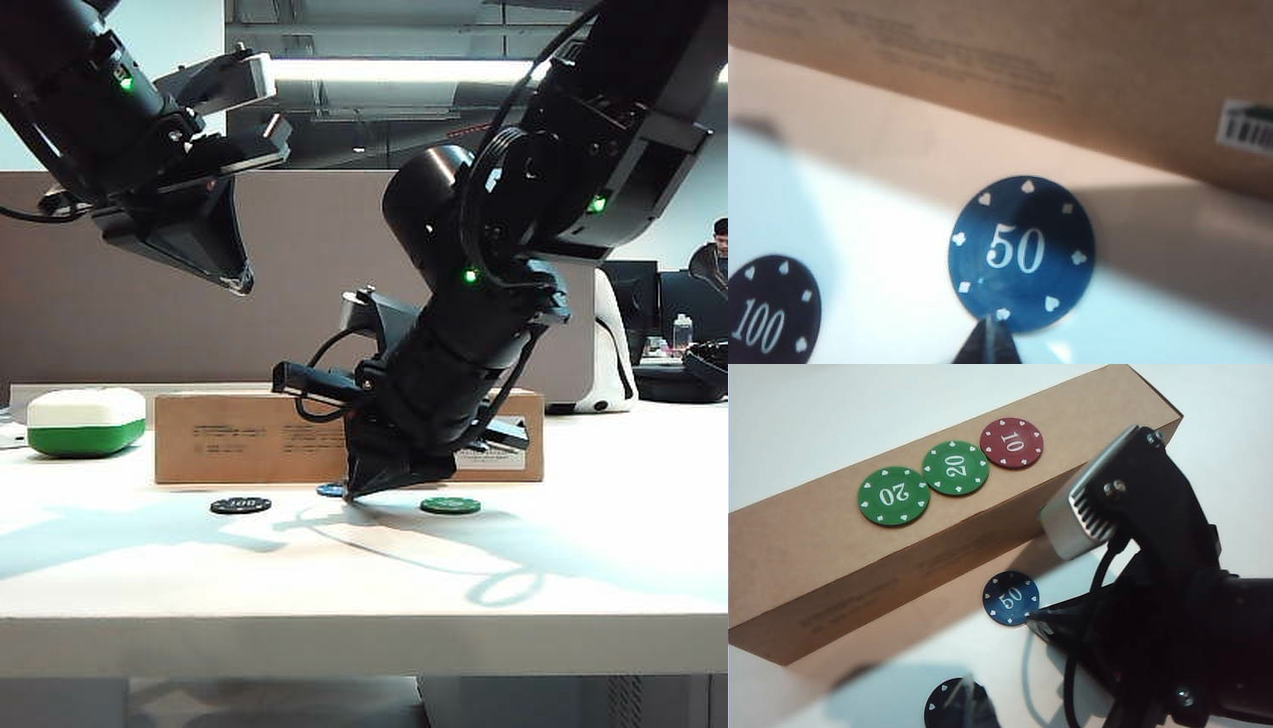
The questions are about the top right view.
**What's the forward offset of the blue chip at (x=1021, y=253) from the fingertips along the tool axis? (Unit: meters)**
~0.019 meters.

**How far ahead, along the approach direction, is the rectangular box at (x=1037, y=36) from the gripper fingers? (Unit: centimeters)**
~1.2 centimeters.

